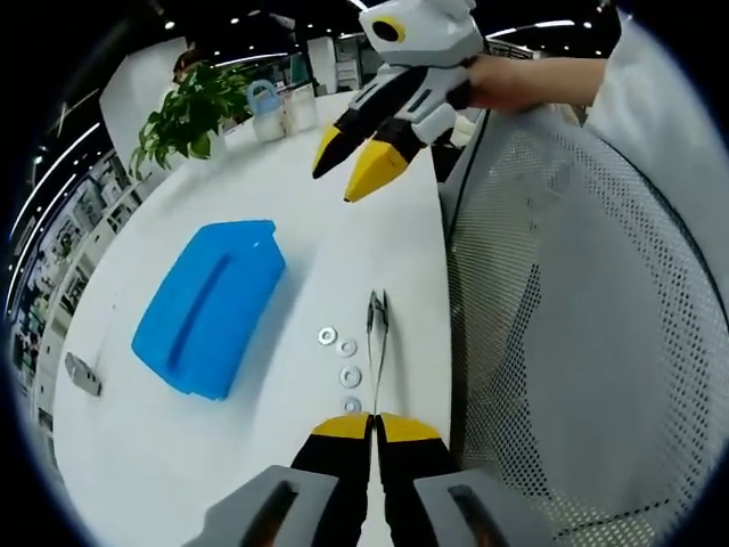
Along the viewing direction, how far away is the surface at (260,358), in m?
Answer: 0.181 m
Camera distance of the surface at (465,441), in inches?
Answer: 6.0 in
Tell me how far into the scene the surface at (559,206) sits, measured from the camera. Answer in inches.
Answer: 5.3 in
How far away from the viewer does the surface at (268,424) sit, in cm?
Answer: 15.0 cm
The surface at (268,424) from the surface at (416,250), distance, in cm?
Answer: 20.4 cm
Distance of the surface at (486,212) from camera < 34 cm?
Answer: yes
